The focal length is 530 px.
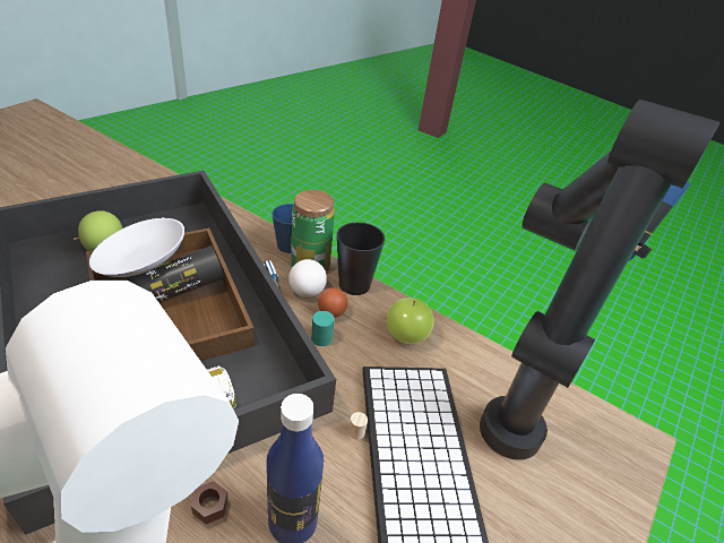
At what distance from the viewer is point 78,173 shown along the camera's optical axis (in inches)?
45.86

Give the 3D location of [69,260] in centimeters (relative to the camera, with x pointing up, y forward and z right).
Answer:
(2.0, 93.6, -54.0)

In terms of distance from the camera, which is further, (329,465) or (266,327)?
(266,327)

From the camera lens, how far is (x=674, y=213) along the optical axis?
2507 millimetres

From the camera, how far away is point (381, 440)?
0.712m

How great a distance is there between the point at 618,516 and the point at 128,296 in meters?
0.668

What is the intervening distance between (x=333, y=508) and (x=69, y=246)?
69.9 cm

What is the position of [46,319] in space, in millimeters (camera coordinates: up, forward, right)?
(-28, 291, -181)

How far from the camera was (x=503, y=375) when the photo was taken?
848 millimetres

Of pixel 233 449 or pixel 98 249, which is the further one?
pixel 98 249

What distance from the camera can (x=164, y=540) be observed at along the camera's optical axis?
388mm

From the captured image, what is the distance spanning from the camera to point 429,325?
842 mm

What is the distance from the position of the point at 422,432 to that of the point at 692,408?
1.287 metres

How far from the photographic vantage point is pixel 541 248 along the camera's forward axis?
7.175ft

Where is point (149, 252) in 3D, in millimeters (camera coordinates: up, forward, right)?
(32, 880, -365)

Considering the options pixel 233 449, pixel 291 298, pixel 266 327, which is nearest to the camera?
pixel 233 449

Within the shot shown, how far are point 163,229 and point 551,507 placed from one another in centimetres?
73.7

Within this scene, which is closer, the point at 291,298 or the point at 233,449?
the point at 233,449

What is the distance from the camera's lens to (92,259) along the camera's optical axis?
33.18 inches

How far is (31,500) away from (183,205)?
0.674m

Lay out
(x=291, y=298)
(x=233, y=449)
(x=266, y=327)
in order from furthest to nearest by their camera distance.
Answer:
(x=291, y=298), (x=266, y=327), (x=233, y=449)

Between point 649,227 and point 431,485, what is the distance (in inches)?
20.96

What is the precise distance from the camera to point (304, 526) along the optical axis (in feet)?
1.928
